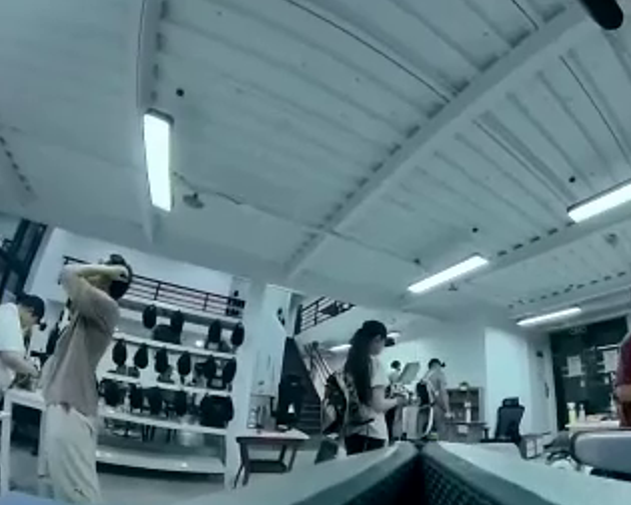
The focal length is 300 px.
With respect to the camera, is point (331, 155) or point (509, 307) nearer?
point (331, 155)

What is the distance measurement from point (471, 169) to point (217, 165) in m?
2.301

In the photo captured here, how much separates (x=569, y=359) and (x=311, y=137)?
525.8 centimetres

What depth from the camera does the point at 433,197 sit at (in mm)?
2761

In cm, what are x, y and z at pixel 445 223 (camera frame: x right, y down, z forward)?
(137.9, -34.5, 307.9)

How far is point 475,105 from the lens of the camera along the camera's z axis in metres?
1.675

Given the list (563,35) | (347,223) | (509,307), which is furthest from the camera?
(509,307)

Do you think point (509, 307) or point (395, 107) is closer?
point (395, 107)

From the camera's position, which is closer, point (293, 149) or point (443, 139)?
point (443, 139)

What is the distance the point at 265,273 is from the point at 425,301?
8.352 ft

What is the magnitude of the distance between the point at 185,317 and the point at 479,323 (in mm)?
4094

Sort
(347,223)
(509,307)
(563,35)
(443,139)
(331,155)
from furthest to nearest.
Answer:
1. (509,307)
2. (347,223)
3. (331,155)
4. (443,139)
5. (563,35)

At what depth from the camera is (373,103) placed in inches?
80.65

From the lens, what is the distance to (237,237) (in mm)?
4110

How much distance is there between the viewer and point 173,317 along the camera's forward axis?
11.281 ft

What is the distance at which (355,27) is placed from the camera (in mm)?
1607

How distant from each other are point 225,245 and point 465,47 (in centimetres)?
367.7

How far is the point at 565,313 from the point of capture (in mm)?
3620

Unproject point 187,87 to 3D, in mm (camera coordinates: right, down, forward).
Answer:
(-988, -1208, 2201)

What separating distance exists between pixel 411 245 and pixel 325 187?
1.359 m

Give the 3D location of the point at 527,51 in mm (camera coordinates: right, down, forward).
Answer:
(1101, -1223, 1316)

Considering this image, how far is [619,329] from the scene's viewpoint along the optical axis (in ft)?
10.428

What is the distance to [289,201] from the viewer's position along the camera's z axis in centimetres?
328.6
